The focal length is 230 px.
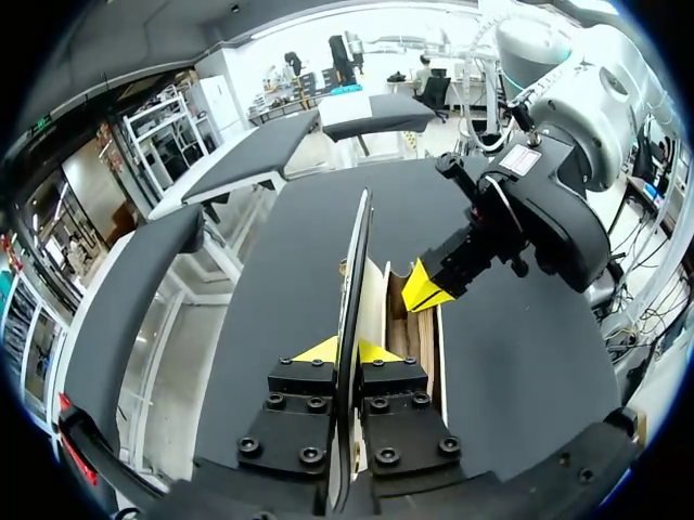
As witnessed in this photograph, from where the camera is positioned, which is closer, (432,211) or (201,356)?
(432,211)

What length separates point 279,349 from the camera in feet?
1.116

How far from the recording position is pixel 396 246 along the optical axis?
0.439 metres

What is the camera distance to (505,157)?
0.129m

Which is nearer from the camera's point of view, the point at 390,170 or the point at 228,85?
the point at 390,170

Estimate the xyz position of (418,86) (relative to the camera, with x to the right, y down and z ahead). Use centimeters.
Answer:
(144.7, -348.9, 353.9)

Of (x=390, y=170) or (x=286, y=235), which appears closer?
(x=286, y=235)

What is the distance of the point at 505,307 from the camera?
294 millimetres

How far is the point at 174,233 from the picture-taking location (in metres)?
0.793

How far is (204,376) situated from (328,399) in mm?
1556

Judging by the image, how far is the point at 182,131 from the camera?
290.7 centimetres

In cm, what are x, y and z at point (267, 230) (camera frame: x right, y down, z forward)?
(-21.3, -7.4, 58.8)

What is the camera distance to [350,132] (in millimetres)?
1306

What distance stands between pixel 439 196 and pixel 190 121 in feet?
14.654

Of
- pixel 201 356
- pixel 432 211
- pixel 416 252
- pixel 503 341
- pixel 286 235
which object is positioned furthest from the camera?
pixel 201 356

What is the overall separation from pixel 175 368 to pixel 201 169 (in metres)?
1.615

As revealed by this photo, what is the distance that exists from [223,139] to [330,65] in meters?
2.758

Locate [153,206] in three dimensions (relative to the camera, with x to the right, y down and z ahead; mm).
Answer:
(-2120, -564, 1807)

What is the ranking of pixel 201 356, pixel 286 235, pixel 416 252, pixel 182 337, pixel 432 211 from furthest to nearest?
pixel 182 337 → pixel 201 356 → pixel 286 235 → pixel 432 211 → pixel 416 252

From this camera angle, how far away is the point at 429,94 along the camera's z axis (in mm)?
3138

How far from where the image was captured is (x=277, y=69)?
12.597ft

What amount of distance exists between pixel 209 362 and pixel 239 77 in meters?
5.865

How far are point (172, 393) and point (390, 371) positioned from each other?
1.789 m
